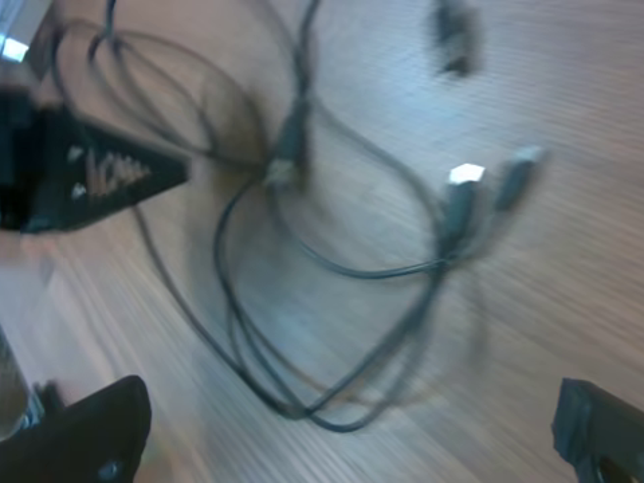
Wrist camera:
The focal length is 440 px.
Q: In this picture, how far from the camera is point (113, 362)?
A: 41.5 cm
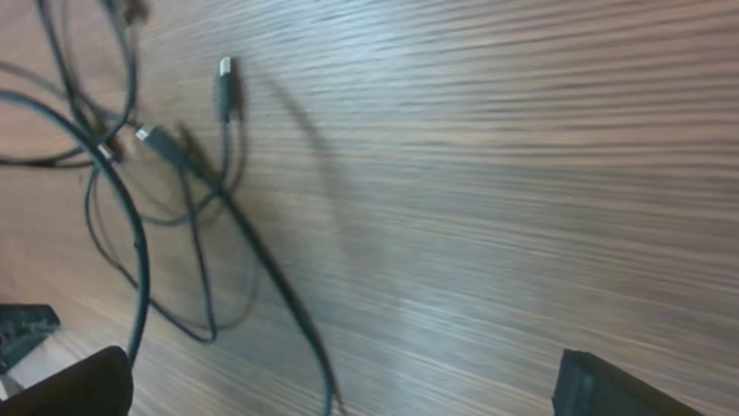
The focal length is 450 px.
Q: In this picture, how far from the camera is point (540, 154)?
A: 13.6 cm
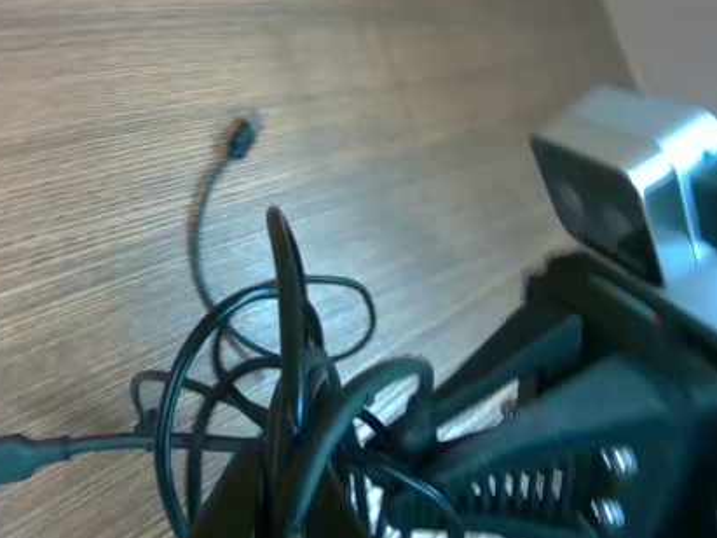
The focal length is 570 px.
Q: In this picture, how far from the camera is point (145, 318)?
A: 26.2 cm
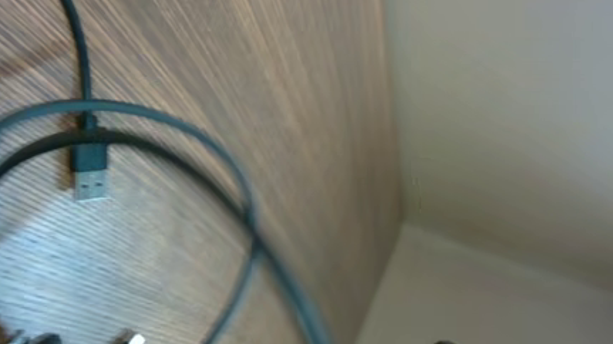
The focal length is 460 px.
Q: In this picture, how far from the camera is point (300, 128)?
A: 37.2 cm
